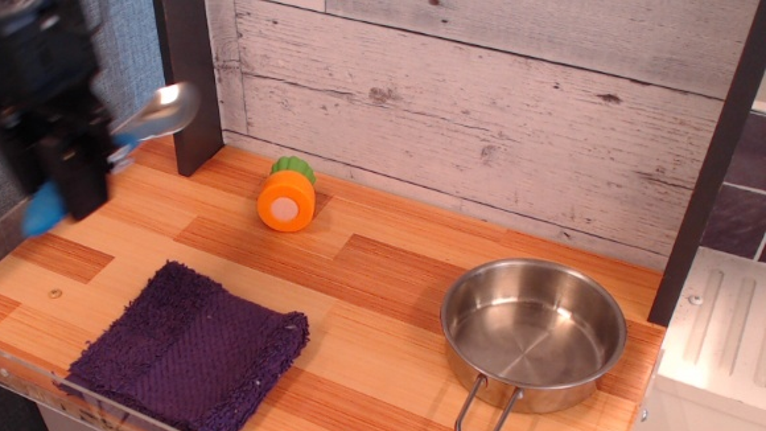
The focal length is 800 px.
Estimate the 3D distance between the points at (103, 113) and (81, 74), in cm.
3.8
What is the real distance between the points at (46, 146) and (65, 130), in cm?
1.2
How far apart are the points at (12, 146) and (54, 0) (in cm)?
8.1
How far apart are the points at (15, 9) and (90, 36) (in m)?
0.047
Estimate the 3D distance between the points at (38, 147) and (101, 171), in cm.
3.7
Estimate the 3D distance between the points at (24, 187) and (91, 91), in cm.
7.7
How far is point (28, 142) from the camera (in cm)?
41.3
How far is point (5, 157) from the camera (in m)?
0.412
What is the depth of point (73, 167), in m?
0.387
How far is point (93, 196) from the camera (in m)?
0.417
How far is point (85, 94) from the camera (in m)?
0.378
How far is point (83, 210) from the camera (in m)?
0.409
